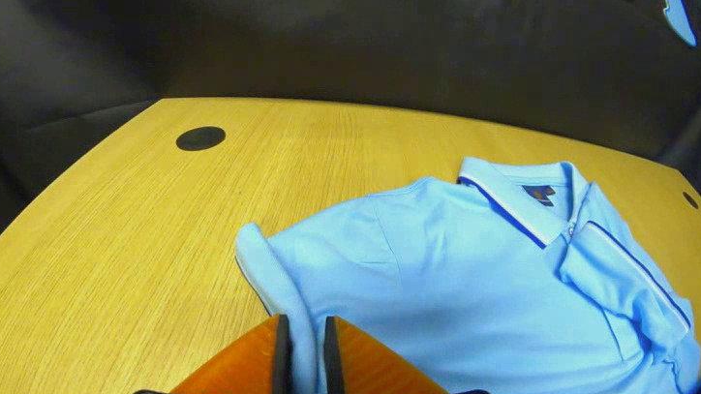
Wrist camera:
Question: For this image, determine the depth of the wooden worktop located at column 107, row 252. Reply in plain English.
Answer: The distance between the camera and the wooden worktop located at column 107, row 252 comes out to 6.3 inches.

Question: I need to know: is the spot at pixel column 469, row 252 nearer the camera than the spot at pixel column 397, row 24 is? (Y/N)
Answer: Y.

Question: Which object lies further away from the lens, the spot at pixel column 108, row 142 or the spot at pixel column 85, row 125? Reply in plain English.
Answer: Of the spot at pixel column 108, row 142 and the spot at pixel column 85, row 125, the more remote from the camera is the spot at pixel column 85, row 125.

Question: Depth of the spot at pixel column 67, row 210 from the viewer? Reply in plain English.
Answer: The distance between the lens and the spot at pixel column 67, row 210 is 7.0 inches.

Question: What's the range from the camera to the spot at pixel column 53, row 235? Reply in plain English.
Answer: The distance between the camera and the spot at pixel column 53, row 235 comes out to 6.2 inches.

